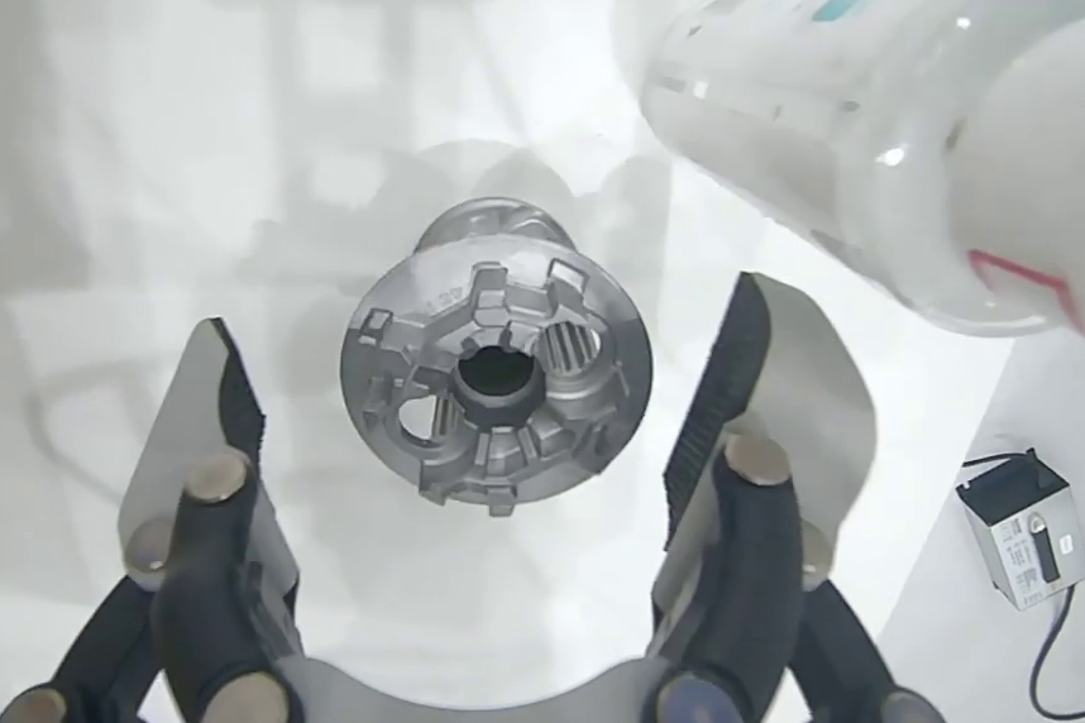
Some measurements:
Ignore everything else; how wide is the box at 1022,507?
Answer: Around 0.135 metres across.
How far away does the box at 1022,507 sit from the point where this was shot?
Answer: It's roughly 0.812 metres from the lens.
